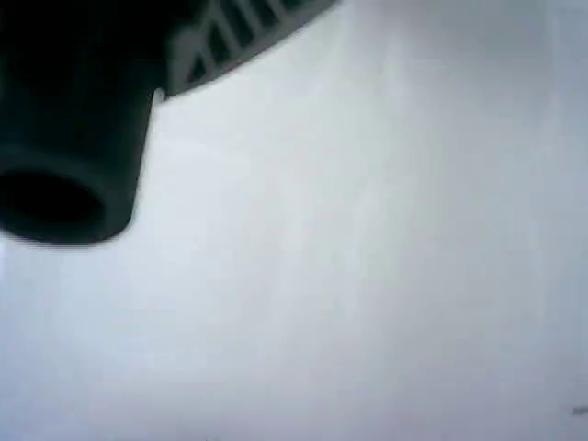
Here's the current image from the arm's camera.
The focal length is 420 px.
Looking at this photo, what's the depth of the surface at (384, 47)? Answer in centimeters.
22.4 cm from the camera.
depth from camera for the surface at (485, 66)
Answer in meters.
Approximately 0.228 m.
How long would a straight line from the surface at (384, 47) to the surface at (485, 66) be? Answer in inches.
My estimate is 2.2 in.
